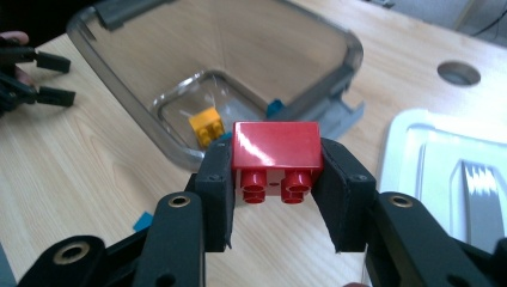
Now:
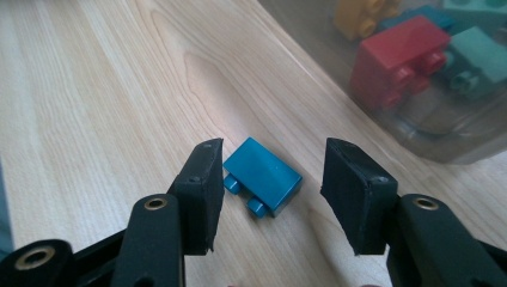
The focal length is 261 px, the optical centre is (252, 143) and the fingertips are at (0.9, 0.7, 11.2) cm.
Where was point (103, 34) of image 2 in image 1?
[60, 156]
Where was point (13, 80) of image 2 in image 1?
[3, 197]
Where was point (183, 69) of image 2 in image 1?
[112, 174]
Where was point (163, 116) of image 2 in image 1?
[102, 205]
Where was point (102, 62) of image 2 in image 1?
[62, 176]
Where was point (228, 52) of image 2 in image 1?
[138, 159]
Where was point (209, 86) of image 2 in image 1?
[128, 183]
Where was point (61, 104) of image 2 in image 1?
[39, 208]
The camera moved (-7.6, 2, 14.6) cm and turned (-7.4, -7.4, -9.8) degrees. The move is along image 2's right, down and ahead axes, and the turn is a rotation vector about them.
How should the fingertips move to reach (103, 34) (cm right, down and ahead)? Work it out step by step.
In image 1: (60, 156)
Lens distortion: small
Without the rotation = (60, 156) rotated by (7.4, 7.4, 9.8) degrees = (109, 95)
Disparity in y = 95 − 34 = 61 px
Pixels from centre = 95 − 143 = -48 px
Depth = (focal length × move down − pixels from centre × move ahead) ÷ disparity = (261 × 2 − (-48) × 14.6) ÷ 61 = (522 − (-700.8)) ÷ 61 = 1222.8 ÷ 61 = 20.0 cm
Right of the camera ≈ -11.6 cm
Down from the camera ≈ -8.5 cm
From the fingertips = (right, down, depth) − fingertips = (-11.6, -8.5, 20.0) − (0.9, 0.7, 11.2) = (-12.5, -9.2, 8.8) cm
Between the fingers? no
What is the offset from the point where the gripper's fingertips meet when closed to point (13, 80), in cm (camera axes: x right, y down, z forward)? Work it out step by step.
In image 1: (3, 197)
Lens distortion: small
Without the rotation = (3, 197) rotated by (7.4, 7.4, 9.8) degrees = (60, 123)
Disparity in x = 60 − 13 = 47 px
Pixels from centre = 60 − 252 = -192 px
Depth = (focal length × move right − pixels from centre × move ahead) ÷ disparity = (261 × (-7.6) − (-192) × 14.6) ÷ 47 = (-1983.6 − (-2803.2)) ÷ 47 = 819.6 ÷ 47 = 17.4 cm
Right of the camera ≈ -16.1 cm
Down from the camera ≈ -4.2 cm
From the fingertips = (right, down, depth) − fingertips = (-16.1, -4.2, 17.4) − (0.9, 0.7, 11.2) = (-17.0, -4.9, 6.2) cm
Between the fingers? no
